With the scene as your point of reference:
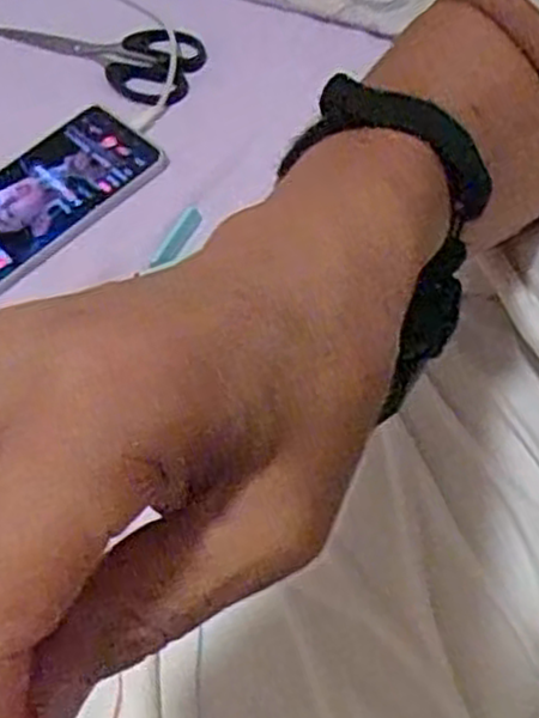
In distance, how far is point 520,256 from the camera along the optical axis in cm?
35.6

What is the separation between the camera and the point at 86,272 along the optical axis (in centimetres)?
54.3

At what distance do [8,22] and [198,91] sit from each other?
0.174 metres

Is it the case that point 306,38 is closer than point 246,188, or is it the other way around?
point 246,188

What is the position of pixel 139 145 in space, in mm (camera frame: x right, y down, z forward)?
(-86, -141, 577)

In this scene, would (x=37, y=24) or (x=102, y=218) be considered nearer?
(x=102, y=218)

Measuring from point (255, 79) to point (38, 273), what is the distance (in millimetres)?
211

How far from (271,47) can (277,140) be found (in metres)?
0.090

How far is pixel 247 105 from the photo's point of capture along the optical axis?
1.971 ft

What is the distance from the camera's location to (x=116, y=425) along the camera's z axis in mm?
137

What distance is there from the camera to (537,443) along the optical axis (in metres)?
0.352

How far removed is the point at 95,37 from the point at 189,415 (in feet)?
1.858

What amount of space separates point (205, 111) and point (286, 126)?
63 millimetres

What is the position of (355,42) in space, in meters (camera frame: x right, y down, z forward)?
(0.060, -0.222, 0.617)

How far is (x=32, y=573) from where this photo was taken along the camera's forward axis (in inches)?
5.30

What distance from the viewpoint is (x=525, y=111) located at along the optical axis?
0.342 metres

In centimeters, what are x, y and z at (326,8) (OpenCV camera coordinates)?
(4.1, -25.0, 62.5)

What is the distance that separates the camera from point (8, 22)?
0.662 metres

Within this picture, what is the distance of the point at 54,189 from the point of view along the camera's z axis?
55.7cm

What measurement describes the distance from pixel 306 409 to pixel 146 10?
22.36 inches
